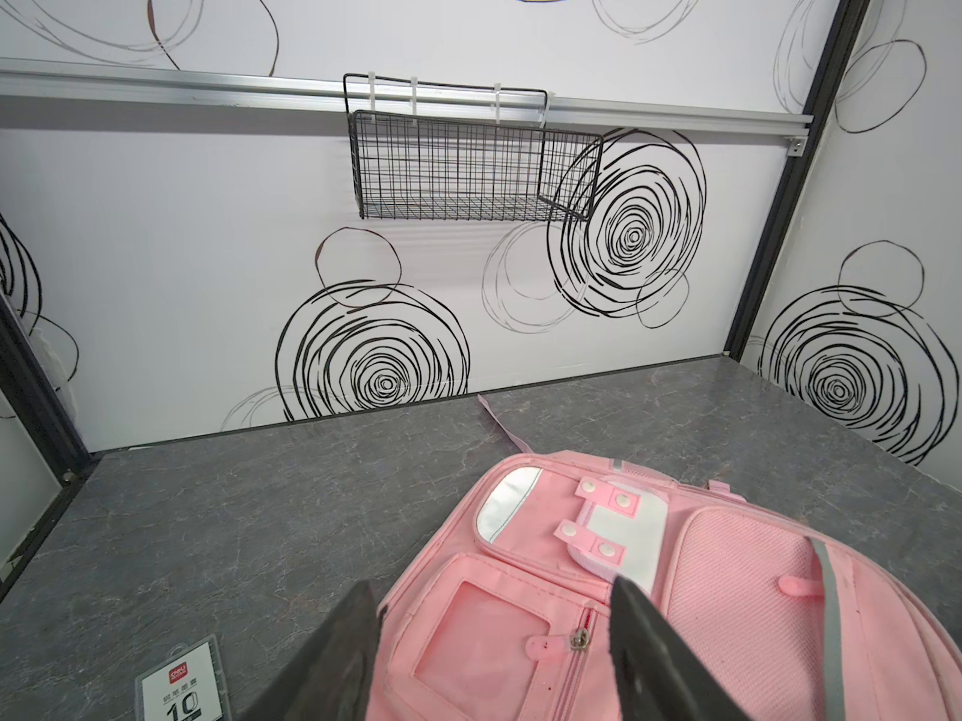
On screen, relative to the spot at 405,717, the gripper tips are higher.
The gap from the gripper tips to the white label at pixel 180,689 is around 15.3 in.
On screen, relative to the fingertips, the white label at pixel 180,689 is lower.
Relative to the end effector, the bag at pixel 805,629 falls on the right.
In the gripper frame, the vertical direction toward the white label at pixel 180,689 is down.
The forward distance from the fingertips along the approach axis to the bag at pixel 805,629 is 3.8 in.
